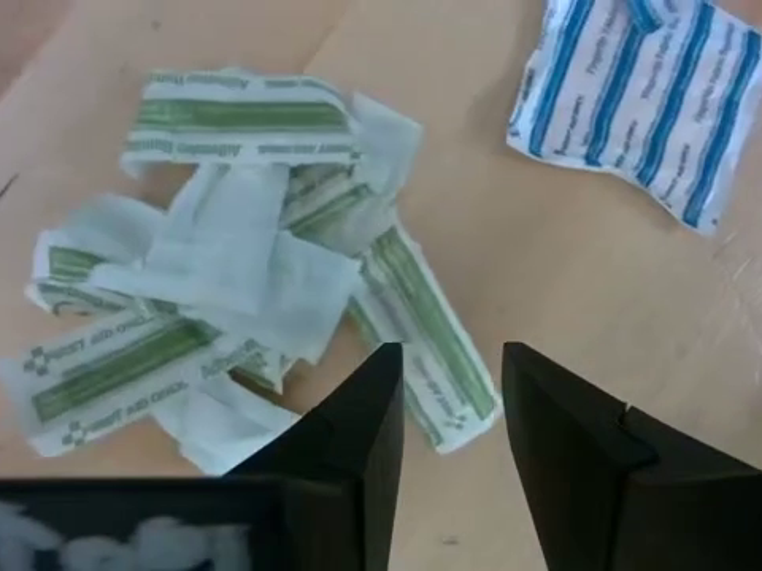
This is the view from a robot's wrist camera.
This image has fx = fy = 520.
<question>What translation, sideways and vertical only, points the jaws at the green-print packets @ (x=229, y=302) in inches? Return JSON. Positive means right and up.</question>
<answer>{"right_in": -1.8, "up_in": 0.7}</answer>
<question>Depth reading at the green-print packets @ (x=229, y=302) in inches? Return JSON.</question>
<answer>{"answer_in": 3.9}</answer>
